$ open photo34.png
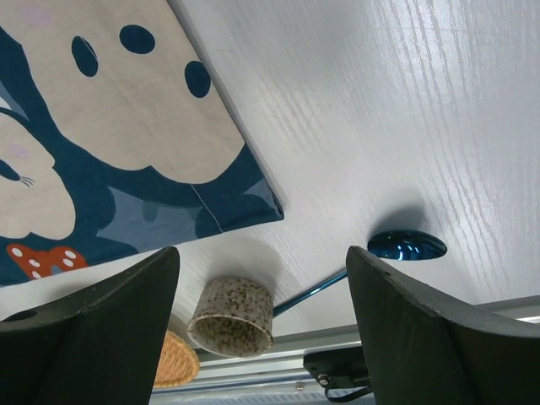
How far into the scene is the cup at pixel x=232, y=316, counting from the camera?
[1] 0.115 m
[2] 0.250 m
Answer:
[2]
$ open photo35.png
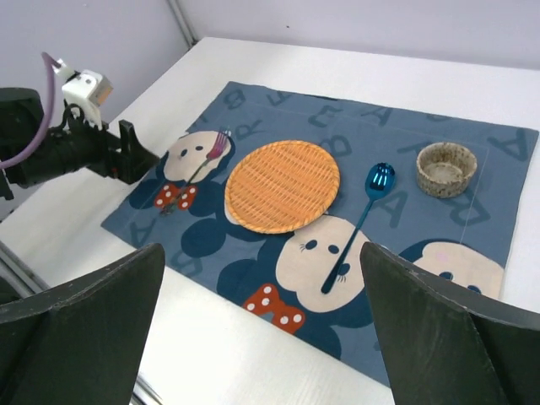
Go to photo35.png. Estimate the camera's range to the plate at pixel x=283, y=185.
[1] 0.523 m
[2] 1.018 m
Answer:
[1]
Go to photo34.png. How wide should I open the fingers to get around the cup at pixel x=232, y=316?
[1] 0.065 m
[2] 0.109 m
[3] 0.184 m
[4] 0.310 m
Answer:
[1]
